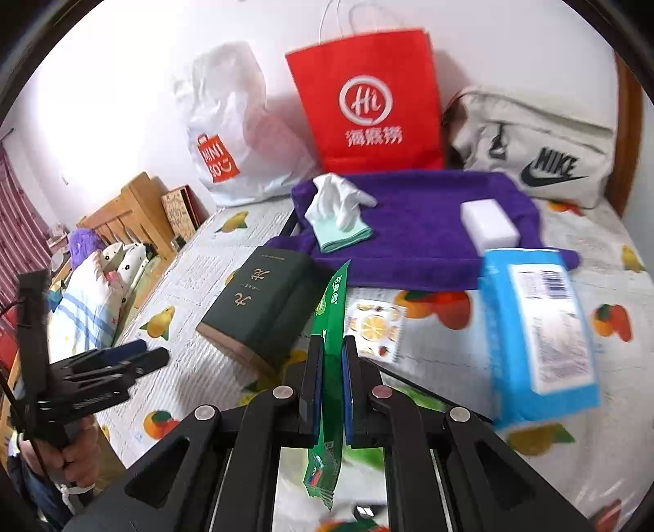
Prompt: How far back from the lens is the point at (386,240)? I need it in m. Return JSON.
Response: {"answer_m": 0.322}

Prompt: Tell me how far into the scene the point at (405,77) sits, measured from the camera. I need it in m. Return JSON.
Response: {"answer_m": 0.277}

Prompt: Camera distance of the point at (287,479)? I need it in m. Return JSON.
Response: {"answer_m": 0.164}

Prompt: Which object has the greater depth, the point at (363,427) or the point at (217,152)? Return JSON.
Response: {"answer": "point at (217,152)"}

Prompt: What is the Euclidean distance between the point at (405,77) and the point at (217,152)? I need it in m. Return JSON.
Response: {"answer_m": 0.340}

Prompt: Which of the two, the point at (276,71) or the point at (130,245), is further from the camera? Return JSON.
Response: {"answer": "point at (130,245)"}

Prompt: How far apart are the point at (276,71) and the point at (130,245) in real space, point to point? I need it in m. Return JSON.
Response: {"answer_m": 1.187}

